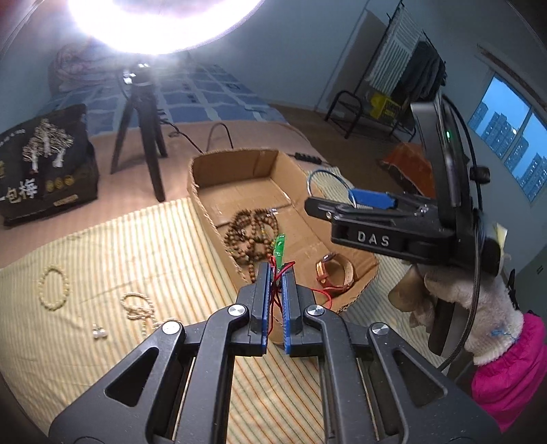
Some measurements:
| the spot at pixel x=306, y=42 z-depth | 131.5 centimetres |
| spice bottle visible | No |
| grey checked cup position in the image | No grey checked cup visible |
| the tan leather-strap watch z distance from camera | 28.8 centimetres |
| depth at the spot at pixel x=295, y=102 | 182.0 centimetres |
| depth of the yellow striped cloth seen at x=113, y=259 | 19.9 centimetres |
